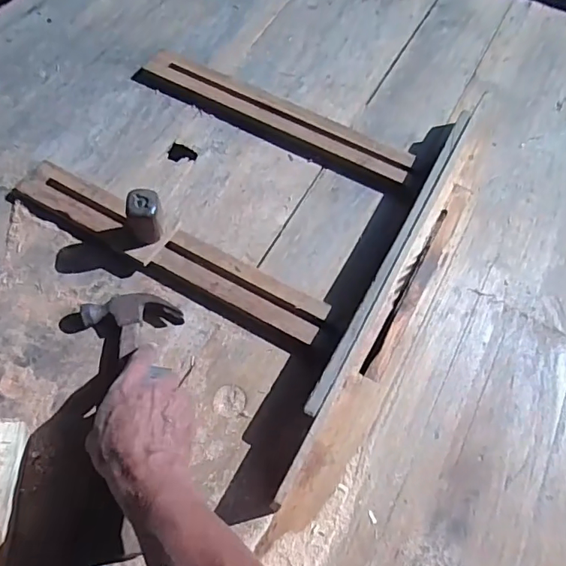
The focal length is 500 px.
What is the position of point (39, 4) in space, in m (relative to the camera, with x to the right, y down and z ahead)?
(-0.427, -0.487, 0.867)

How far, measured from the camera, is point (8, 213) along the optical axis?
0.639 metres

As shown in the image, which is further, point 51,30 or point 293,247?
point 51,30

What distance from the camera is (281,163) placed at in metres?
0.709

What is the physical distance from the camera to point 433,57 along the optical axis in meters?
0.853

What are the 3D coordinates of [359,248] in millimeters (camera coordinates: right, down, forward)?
(97, -45, 633)

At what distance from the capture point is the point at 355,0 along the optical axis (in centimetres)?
91.6

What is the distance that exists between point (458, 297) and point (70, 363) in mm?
464

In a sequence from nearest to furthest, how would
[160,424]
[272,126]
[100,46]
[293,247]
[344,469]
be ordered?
[160,424], [344,469], [293,247], [272,126], [100,46]

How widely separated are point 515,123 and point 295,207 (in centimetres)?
39.5

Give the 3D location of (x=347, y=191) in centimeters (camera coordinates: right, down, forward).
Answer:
(8.9, -12.8, 68.9)

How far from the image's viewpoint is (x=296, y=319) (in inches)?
22.40

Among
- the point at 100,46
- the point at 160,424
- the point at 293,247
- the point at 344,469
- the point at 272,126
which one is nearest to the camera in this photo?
the point at 160,424

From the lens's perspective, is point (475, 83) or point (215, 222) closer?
point (215, 222)

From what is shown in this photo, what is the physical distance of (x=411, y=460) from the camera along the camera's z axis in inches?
20.42

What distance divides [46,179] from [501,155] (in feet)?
2.123

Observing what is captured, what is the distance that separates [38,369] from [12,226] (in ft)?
0.667

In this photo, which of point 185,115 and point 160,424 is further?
point 185,115

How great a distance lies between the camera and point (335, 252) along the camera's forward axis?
0.637 metres

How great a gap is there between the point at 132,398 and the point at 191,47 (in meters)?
0.623

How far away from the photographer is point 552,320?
24.08 inches

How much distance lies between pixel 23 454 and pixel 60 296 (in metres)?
0.184

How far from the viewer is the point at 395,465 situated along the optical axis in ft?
1.688
